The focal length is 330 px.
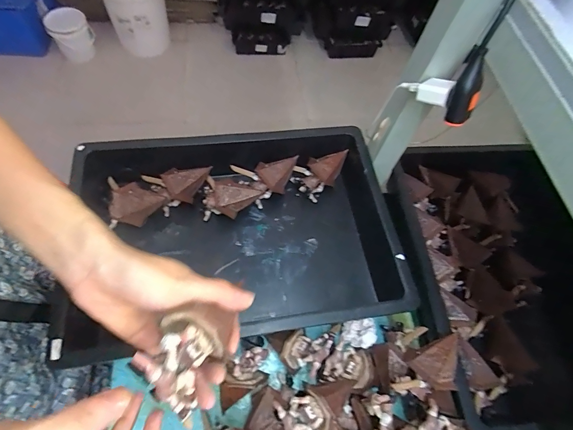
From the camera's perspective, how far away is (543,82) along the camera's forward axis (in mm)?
285

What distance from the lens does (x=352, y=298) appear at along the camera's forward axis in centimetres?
51.6

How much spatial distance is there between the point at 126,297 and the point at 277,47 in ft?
5.609

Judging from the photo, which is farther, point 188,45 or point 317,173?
point 188,45

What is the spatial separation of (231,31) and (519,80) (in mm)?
1679

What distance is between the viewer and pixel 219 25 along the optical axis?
5.532 feet

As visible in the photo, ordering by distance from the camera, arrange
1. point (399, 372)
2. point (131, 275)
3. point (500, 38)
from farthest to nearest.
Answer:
point (399, 372) → point (500, 38) → point (131, 275)

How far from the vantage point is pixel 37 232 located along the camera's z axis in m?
0.242

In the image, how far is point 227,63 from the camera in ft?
5.752

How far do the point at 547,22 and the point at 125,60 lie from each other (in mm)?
1901

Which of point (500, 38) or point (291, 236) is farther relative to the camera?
point (291, 236)

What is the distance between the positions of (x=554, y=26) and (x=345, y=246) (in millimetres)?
371

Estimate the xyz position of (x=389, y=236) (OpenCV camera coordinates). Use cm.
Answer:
(15.0, 3.1, 48.1)

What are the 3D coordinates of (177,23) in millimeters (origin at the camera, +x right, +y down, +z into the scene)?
(-560, -990, 1717)

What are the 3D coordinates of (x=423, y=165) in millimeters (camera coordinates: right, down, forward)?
(257, -93, 624)

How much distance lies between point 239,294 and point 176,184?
1.042ft

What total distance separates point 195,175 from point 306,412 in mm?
369

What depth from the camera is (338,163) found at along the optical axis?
576 mm

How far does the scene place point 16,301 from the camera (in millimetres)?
368

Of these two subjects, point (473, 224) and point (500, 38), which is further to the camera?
point (473, 224)

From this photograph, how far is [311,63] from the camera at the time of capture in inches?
67.30

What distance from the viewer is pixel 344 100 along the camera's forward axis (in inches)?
68.47

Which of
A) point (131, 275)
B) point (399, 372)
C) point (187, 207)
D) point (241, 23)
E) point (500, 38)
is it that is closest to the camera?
point (131, 275)
